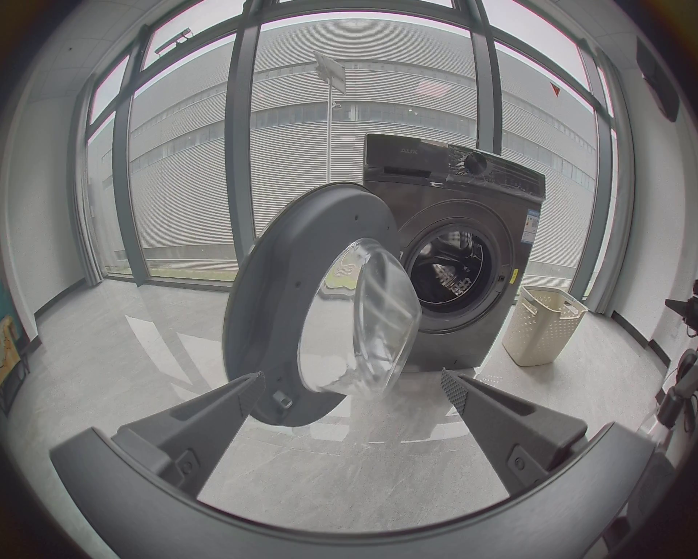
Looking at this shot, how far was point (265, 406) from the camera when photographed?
0.19 m

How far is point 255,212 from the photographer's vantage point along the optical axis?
112.0 cm

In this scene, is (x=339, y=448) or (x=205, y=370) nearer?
(x=339, y=448)

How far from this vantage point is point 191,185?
1.04m

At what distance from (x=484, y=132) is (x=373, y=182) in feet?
3.25

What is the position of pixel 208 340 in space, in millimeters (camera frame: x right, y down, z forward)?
(-745, 328, 838)

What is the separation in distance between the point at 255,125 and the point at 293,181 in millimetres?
459

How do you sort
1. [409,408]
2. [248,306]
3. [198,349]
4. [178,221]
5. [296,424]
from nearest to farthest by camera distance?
1. [248,306]
2. [296,424]
3. [409,408]
4. [198,349]
5. [178,221]

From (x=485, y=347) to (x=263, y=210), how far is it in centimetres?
141.0

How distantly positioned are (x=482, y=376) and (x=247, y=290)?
3.177 ft

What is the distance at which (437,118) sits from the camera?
813 millimetres

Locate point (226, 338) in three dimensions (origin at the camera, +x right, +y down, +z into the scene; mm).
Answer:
(-119, 59, 161)

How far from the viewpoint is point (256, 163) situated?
3.239 ft

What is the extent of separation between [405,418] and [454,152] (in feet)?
2.72

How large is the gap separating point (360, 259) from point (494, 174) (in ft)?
1.55

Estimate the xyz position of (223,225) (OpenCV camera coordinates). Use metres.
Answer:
(-0.883, -0.381, 1.165)

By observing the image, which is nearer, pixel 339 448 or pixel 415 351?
pixel 339 448

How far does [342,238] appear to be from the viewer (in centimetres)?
23.6

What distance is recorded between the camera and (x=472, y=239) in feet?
1.66

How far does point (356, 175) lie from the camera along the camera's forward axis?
99.6 centimetres

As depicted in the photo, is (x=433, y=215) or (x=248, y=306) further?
(x=433, y=215)

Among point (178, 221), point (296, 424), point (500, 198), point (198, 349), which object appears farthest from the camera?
point (178, 221)

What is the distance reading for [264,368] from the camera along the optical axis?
0.592 feet
